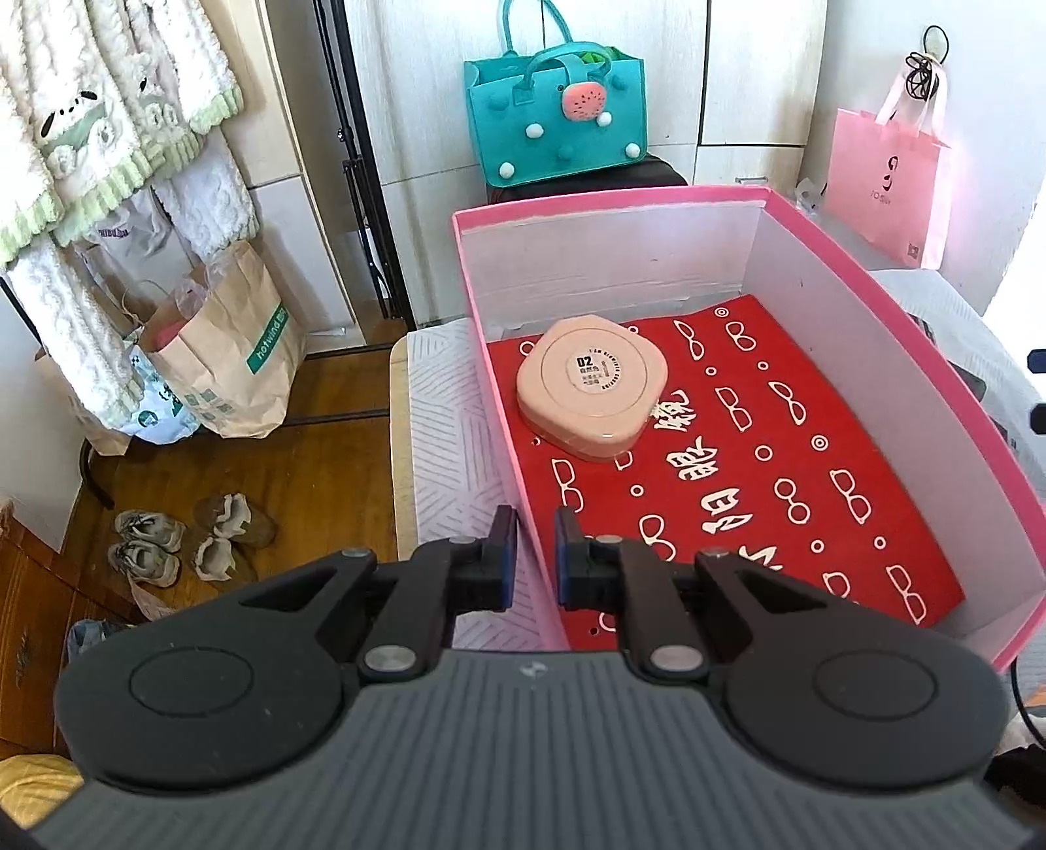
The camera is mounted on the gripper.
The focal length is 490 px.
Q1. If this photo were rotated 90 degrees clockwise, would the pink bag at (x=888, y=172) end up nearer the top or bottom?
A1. Bottom.

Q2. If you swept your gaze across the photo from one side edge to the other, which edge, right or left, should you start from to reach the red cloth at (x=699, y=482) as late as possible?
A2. Left.

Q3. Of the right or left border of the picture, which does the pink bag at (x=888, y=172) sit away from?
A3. Left.

